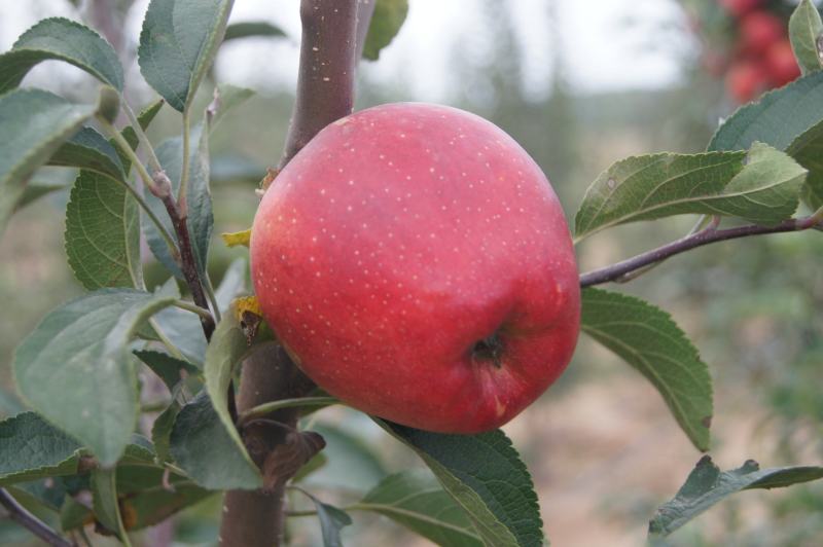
What's the distance from my viewpoint to the apple at (418, 266)? No need to be exact.
307 mm
Which would the camera see as farther away: the thin twig at (188, 261) or the spot at pixel (390, 12)?
The spot at pixel (390, 12)
How far does the camera sit from the green leaf at (692, 188)? No need to be exact.
351 mm
